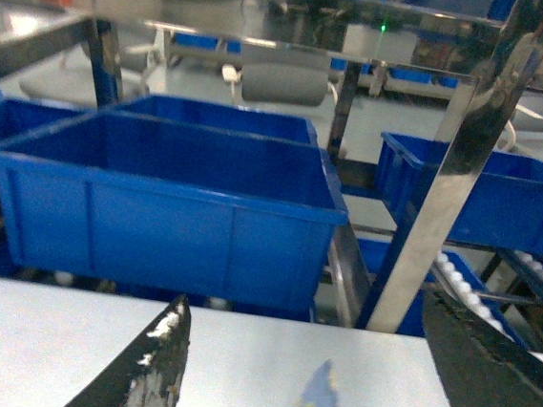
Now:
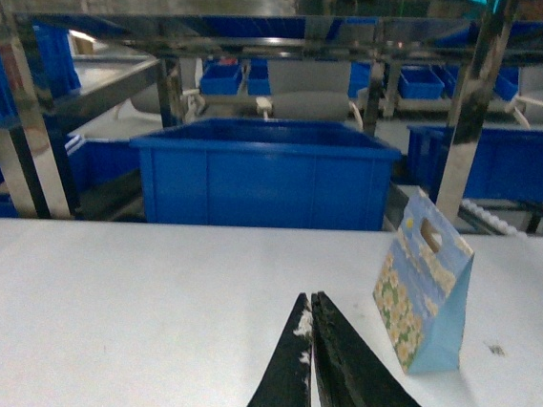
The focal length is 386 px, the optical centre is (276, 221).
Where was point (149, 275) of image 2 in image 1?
out of view
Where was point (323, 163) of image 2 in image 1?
[243, 216]
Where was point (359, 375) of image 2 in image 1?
on the gripper
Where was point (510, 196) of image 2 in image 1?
[481, 238]
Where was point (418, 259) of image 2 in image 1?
out of view
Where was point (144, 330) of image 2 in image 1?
out of view
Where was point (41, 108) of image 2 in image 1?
out of view
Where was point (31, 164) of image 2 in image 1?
out of view
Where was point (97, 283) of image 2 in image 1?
out of view
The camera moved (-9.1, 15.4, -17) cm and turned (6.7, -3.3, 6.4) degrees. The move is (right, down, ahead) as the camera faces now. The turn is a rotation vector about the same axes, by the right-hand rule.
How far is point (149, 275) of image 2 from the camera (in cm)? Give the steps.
In image 1: out of view, so can't triangulate
Estimated depth ≈ 53.2 cm
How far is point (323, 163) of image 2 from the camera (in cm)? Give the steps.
In image 1: (243, 216)
Lens distortion: small
With the camera's turn undone = (243, 216) rotated by (-6.7, 3.3, -6.4) degrees = (267, 264)
Parallax in y = 264 − 163 = 101 px
Pixels from centre = 264 − 221 = 43 px
Depth = (focal length × move down − pixels from centre × move ahead) / parallax = (386 × 15.4 − 43 × (-17)) / 101 = (5944.4 − (-731)) / 101 = 6675.4 / 101 = 66.1 cm
